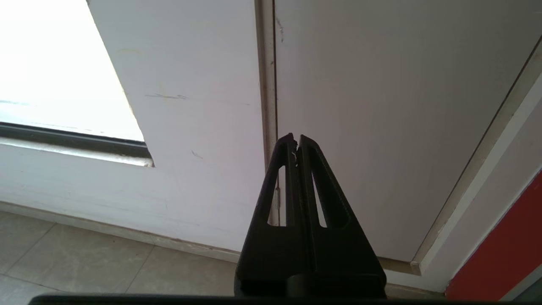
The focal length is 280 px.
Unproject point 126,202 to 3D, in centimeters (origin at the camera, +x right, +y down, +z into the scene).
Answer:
(-59.7, 19.2, 113.3)

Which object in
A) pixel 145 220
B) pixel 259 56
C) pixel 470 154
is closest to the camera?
pixel 259 56

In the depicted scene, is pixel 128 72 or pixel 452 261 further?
pixel 452 261

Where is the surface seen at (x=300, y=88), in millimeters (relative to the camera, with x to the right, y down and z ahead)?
(68, -160, 663)

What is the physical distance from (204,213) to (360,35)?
804mm

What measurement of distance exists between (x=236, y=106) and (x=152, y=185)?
52.4 centimetres

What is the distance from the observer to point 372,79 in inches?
23.86

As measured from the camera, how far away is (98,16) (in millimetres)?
617

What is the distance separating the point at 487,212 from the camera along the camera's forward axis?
0.720m

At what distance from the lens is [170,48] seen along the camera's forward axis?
2.077 ft

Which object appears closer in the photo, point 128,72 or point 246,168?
point 128,72

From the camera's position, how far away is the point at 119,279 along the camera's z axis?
3.900 ft

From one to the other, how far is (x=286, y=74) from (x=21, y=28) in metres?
0.773

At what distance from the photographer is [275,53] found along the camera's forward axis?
623mm

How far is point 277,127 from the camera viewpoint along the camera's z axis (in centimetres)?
75.4

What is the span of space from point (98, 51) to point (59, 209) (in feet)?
3.113

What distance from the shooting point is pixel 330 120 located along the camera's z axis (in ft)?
2.295

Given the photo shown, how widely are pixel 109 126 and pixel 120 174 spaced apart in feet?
0.588

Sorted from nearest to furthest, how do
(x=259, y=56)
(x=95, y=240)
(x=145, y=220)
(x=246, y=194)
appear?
(x=259, y=56)
(x=246, y=194)
(x=145, y=220)
(x=95, y=240)

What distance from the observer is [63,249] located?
4.305ft

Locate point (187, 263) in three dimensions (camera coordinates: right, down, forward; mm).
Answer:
(-378, 479, 1228)

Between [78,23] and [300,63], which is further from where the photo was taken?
[78,23]

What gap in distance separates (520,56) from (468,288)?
67.1cm
